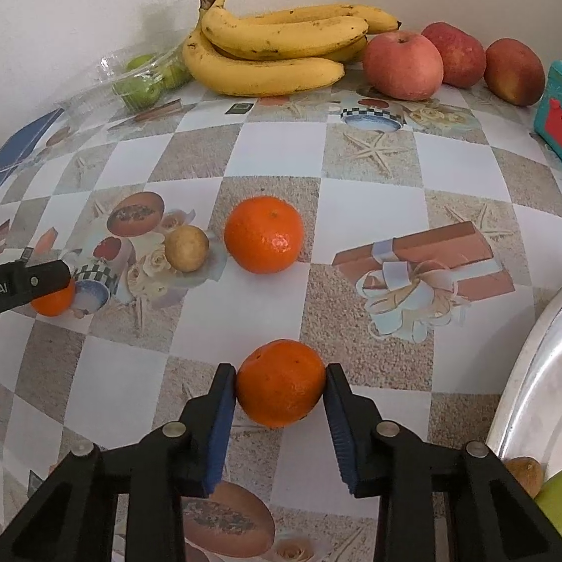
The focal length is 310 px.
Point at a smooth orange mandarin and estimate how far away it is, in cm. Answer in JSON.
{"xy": [281, 383], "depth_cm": 10.5}
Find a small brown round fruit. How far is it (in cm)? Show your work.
Pixel: (187, 249)
Opposite edges: (187, 225), (187, 273)
Size in pixels = 273 − 225 = 48 px
Actual size ≈ 2.6 cm
Distance = focal length × actual size ÷ size in pixels = 310 × 2.6 ÷ 48 = 16.8 cm
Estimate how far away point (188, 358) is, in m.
0.15
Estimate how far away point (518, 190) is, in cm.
15.7
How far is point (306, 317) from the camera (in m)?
0.15
